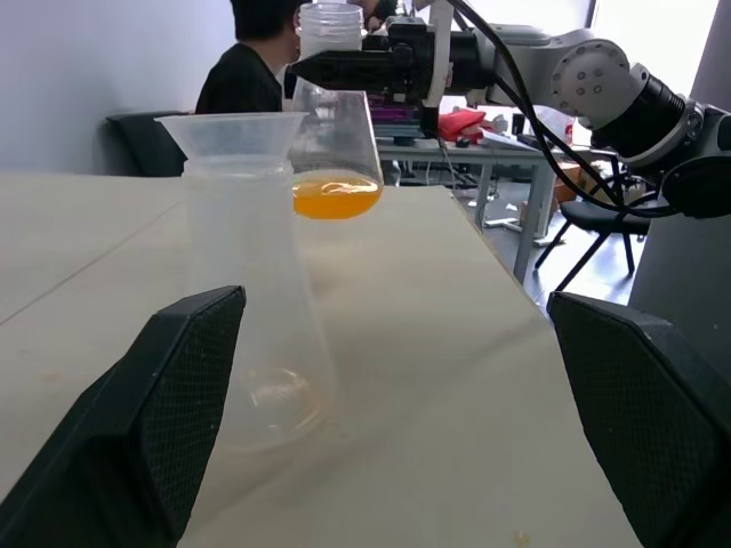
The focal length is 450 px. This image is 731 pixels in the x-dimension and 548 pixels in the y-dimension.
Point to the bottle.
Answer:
[251,311]

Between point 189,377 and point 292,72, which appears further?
point 292,72

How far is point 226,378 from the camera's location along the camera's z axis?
89 millimetres

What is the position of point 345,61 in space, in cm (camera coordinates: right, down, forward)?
(-1.2, -14.0, 28.9)

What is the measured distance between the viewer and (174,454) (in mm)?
66

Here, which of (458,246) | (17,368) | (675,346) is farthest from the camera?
(458,246)

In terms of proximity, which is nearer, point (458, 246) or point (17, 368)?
point (17, 368)

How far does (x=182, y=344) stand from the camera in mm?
69

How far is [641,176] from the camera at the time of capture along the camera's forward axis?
344mm

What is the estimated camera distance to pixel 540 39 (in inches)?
12.23

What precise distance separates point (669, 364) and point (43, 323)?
0.370m

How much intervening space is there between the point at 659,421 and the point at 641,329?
1.4 centimetres

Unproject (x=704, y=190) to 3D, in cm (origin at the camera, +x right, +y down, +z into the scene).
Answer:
(24.8, -6.3, 32.0)

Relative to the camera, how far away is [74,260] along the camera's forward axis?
417mm

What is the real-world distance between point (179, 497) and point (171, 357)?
0.072ft

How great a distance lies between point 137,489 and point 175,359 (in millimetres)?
18

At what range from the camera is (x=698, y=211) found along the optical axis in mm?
332

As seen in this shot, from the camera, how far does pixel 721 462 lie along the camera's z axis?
0.056 m
